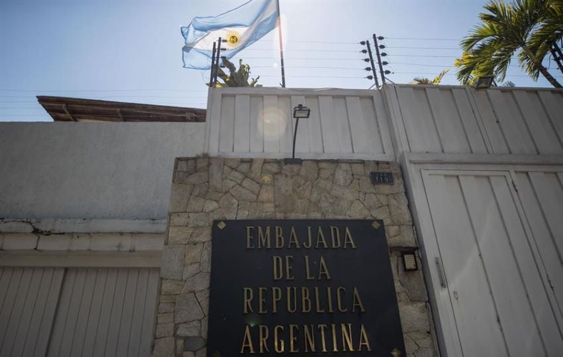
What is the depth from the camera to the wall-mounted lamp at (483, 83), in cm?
526.2
